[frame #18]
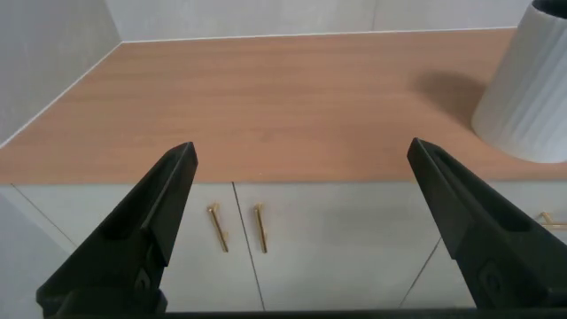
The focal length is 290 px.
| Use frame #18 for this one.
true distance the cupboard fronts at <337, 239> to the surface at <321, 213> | 11 centimetres. |
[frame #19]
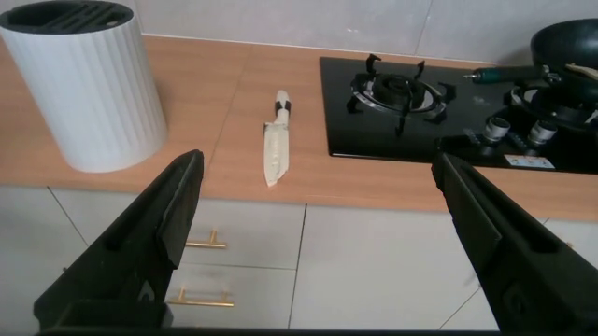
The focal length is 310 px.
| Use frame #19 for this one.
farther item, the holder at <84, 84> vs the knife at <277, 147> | The knife. |
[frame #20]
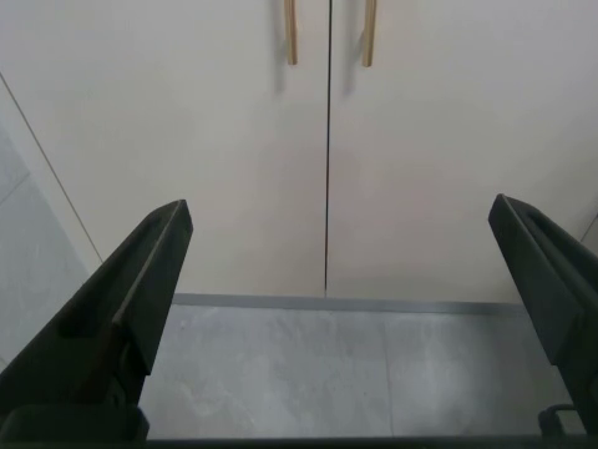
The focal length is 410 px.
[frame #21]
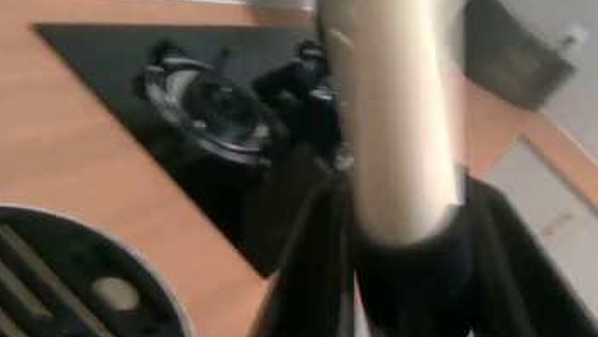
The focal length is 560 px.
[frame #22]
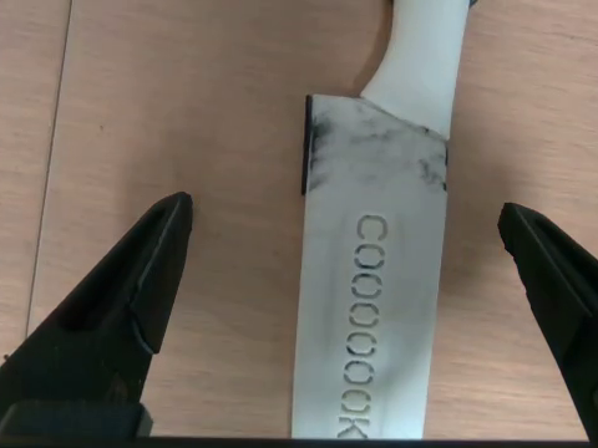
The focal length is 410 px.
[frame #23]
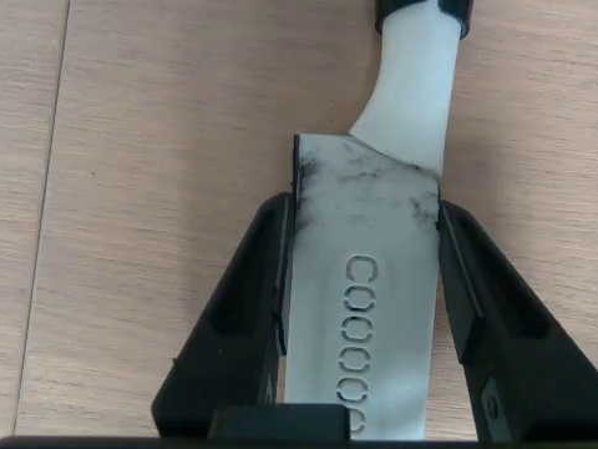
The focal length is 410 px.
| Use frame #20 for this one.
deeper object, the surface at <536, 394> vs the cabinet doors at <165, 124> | The surface at <536, 394>. |
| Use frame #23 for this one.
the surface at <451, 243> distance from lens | 11 centimetres. |
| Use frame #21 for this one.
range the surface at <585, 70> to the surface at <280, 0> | 105 centimetres. |
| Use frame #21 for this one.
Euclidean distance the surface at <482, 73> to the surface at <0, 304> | 154 centimetres. |
